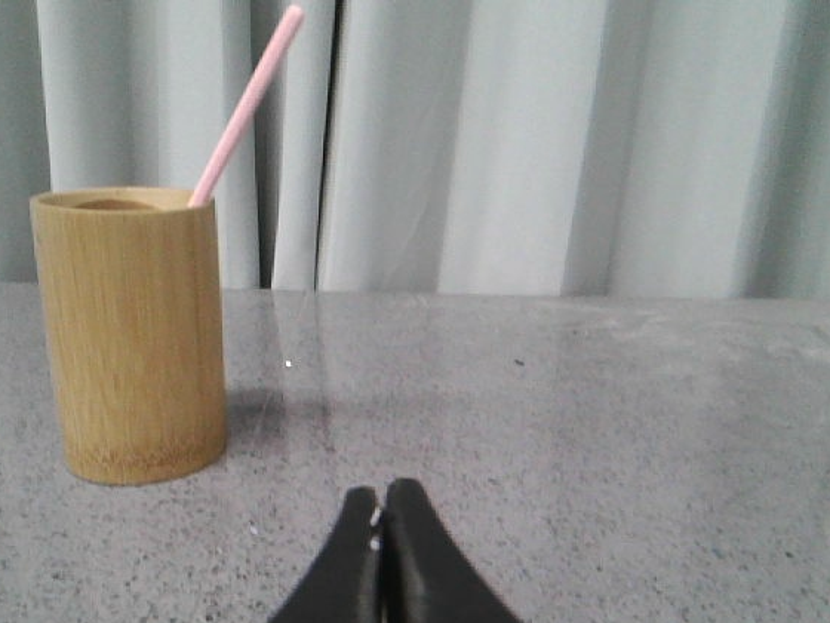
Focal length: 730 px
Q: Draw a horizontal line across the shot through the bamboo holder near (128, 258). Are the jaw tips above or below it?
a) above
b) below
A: b
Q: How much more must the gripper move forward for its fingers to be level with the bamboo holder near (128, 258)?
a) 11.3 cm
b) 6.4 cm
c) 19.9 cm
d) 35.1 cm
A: c
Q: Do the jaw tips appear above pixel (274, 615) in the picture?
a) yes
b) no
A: a
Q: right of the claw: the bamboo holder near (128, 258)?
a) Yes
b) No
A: b
